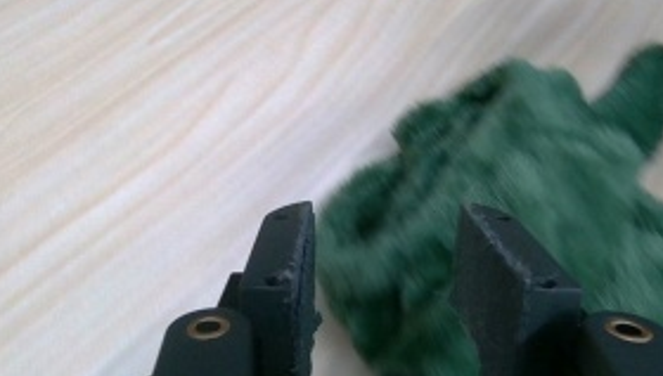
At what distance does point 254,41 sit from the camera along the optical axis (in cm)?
26.8

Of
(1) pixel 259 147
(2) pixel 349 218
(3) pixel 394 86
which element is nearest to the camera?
(2) pixel 349 218

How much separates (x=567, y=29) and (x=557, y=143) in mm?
143

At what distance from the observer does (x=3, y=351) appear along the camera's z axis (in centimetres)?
17.9

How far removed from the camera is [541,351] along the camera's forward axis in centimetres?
7.3

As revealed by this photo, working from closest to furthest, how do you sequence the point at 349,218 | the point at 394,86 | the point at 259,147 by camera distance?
the point at 349,218, the point at 259,147, the point at 394,86

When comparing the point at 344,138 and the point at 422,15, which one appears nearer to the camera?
the point at 344,138

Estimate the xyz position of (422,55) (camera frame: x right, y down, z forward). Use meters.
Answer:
(0.047, -0.068, 0.269)

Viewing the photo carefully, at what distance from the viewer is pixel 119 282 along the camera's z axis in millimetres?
195

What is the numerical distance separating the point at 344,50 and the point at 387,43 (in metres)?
0.02

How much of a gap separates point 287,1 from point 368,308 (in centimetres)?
18.6

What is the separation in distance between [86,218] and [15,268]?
31 millimetres

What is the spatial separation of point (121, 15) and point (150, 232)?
0.436 feet

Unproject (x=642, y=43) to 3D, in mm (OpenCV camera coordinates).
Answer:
(173, -80, 284)

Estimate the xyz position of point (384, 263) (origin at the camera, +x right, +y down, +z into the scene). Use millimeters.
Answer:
(18, 26, 172)

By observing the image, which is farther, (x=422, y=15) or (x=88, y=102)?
(x=422, y=15)

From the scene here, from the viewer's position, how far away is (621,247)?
0.596 feet

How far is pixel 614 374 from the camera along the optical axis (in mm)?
59

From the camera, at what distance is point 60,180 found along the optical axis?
0.22 meters

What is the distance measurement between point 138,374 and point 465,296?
12.9 centimetres

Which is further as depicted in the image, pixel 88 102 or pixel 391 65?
pixel 391 65

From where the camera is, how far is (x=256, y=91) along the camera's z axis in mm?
250

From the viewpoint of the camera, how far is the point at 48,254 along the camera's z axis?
0.655ft
